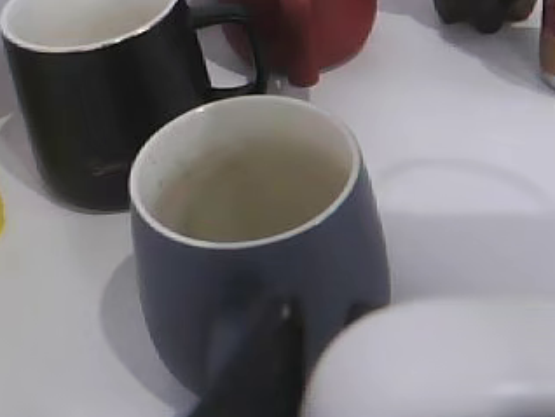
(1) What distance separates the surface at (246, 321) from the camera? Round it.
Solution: Around 0.26 m
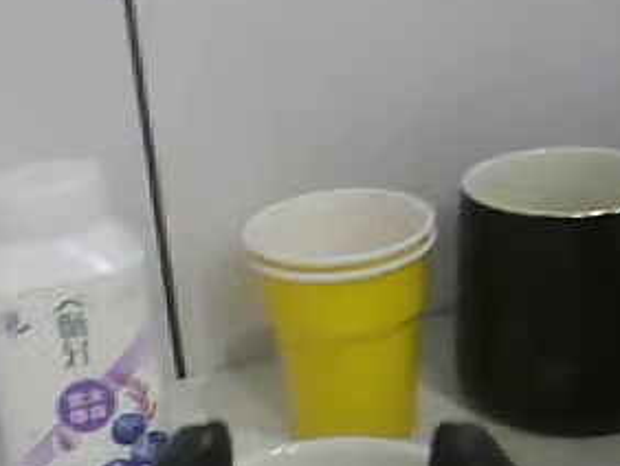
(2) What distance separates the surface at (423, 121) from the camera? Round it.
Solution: Around 0.50 m
